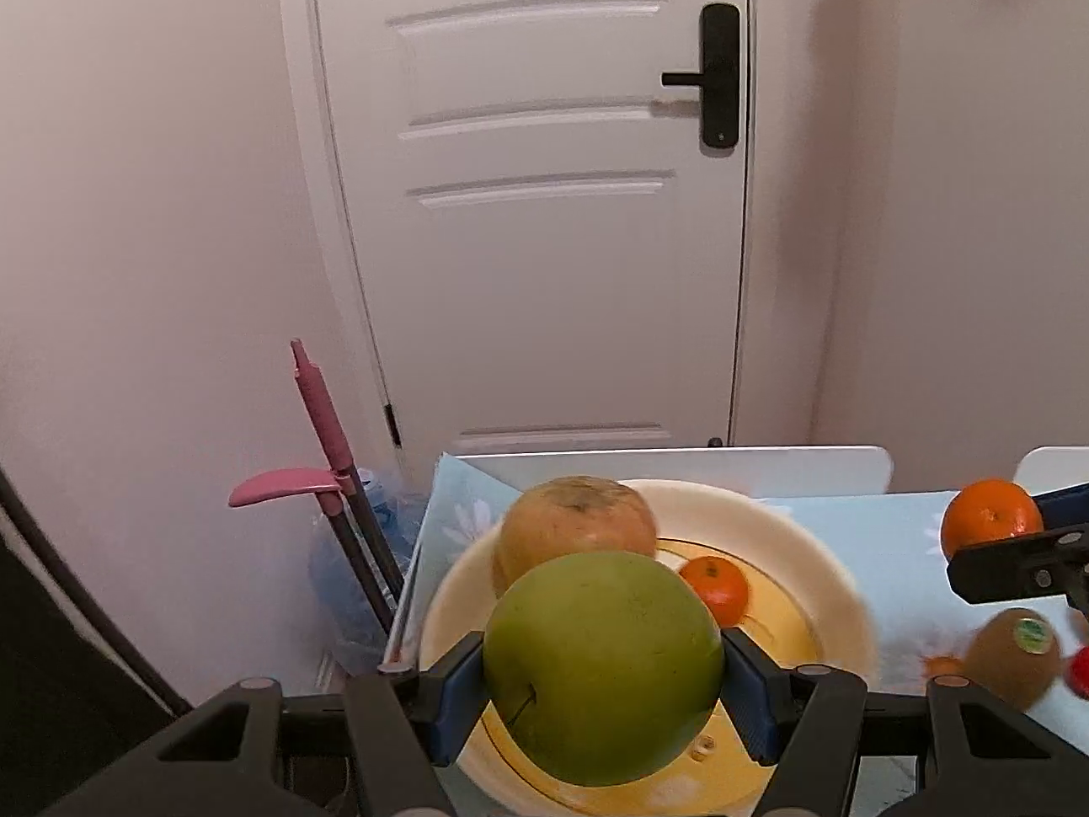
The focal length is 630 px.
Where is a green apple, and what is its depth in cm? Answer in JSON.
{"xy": [603, 666], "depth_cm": 11.7}
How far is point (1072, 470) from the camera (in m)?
0.366
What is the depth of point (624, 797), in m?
0.237
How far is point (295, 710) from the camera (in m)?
0.091
